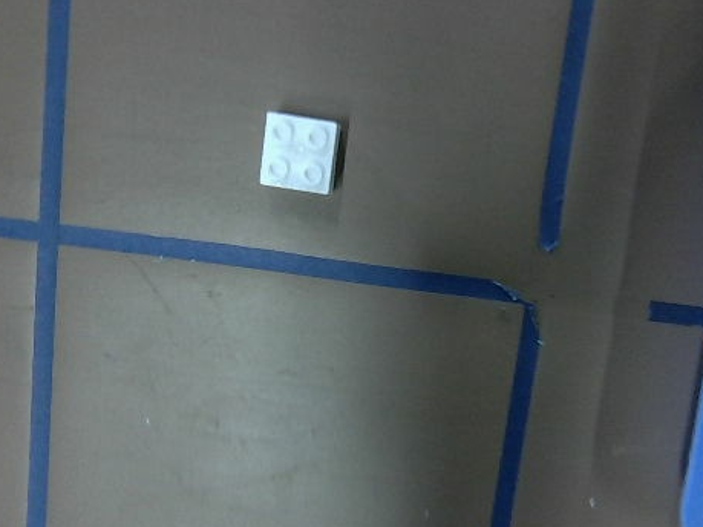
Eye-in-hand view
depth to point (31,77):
13.7 inches
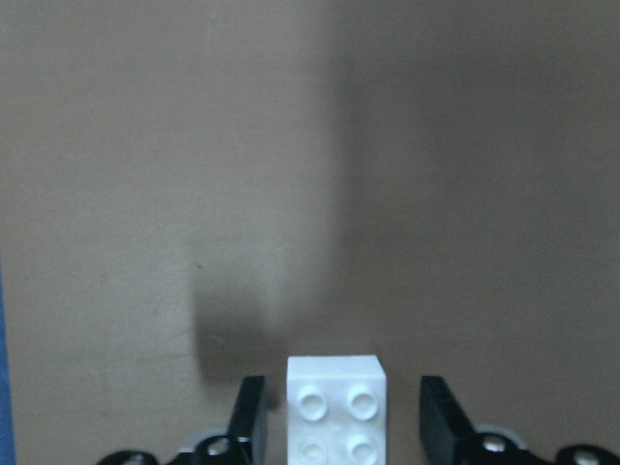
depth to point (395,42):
6.1 inches
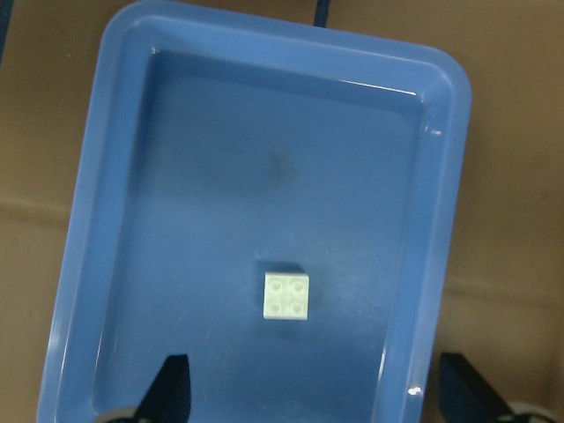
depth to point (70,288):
10.8 inches
